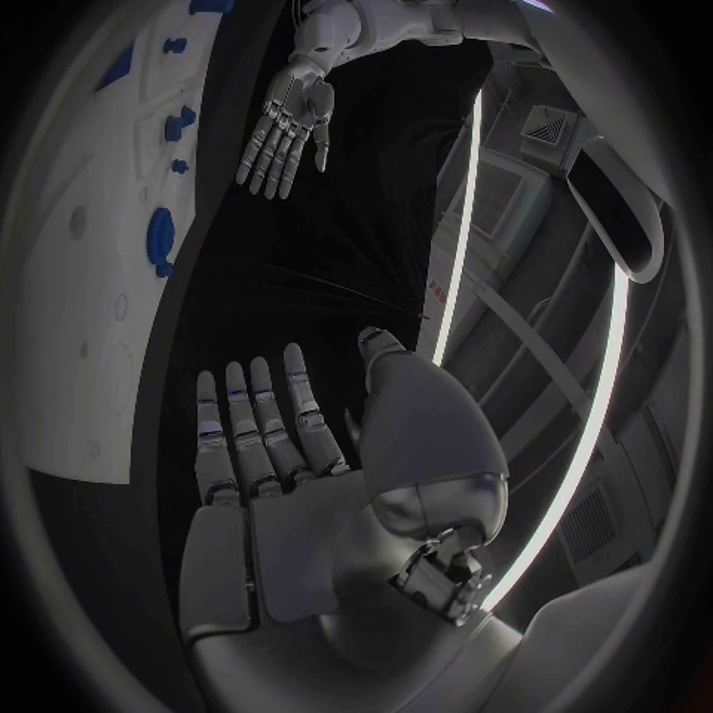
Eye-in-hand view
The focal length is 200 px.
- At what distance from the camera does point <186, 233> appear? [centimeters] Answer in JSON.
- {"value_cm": 27.2}
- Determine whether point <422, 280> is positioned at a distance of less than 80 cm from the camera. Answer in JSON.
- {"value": false}
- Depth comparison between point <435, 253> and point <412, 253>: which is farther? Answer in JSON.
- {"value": "point <435, 253>"}
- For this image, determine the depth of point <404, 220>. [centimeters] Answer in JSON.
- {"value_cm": 106.1}
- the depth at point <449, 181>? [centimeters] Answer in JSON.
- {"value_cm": 224.6}
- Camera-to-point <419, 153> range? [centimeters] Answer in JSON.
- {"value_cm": 93.6}
